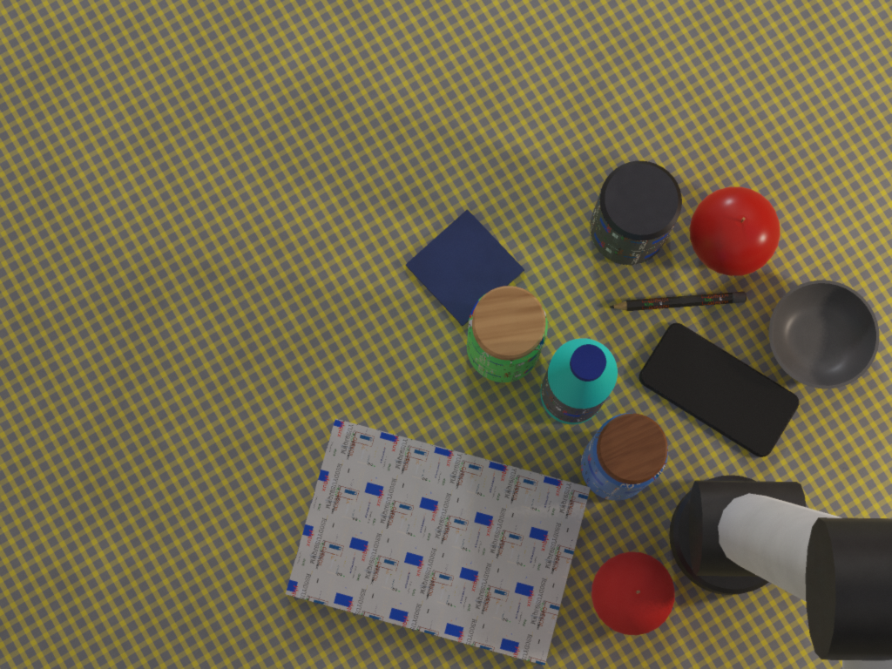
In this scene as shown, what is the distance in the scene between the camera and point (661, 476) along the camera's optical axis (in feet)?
5.368

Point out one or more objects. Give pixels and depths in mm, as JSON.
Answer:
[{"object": "tile", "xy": [463, 266], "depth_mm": 1667}, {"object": "bottle", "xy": [578, 381], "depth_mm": 1491}]

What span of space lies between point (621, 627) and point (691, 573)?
0.084 metres

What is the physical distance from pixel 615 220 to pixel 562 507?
269 millimetres

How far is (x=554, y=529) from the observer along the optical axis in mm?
1611

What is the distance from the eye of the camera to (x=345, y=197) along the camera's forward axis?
1682 millimetres

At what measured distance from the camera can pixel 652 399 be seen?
1.649 m

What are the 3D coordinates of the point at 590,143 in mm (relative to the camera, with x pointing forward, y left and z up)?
(1693, -139, 185)

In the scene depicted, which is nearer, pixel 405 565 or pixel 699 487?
pixel 699 487

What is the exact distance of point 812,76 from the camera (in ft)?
5.600

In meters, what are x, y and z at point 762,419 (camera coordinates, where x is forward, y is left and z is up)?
(1.638, -0.296, -0.079)

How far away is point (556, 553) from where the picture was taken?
5.271 ft

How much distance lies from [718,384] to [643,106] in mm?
282

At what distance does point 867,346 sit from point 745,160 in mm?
214

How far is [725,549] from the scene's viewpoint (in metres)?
1.465

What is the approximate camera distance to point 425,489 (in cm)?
161.6
